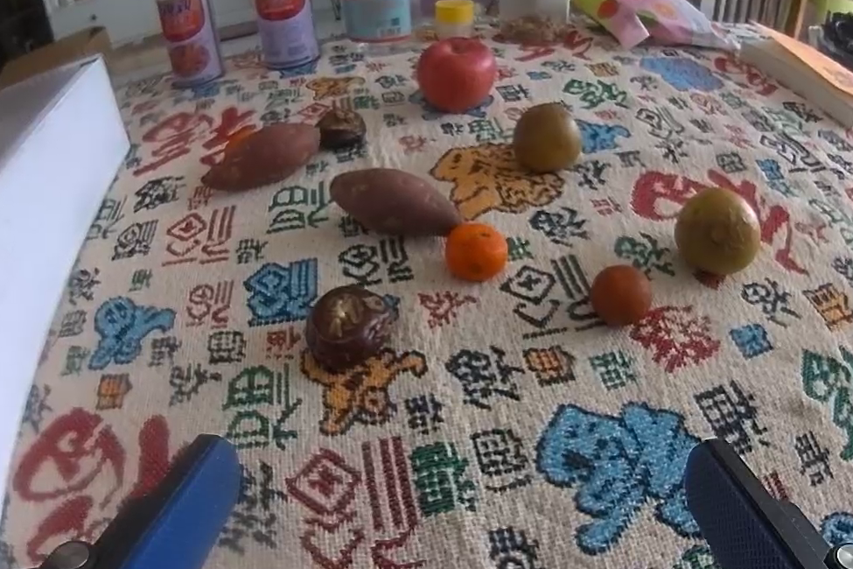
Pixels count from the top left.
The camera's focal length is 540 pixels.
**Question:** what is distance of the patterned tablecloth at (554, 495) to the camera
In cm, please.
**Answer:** 20.4 centimeters or so.

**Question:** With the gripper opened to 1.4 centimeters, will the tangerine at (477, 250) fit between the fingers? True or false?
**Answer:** False

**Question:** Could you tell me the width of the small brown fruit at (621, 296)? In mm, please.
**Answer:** 32 millimeters wide.

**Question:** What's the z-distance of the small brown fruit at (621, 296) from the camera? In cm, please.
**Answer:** The small brown fruit at (621, 296) sits about 25.8 centimeters away.

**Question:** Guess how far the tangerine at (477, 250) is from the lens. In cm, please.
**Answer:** It's about 28.2 centimeters away.

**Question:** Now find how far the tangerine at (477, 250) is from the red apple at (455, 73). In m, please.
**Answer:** Looks like 0.203 meters.

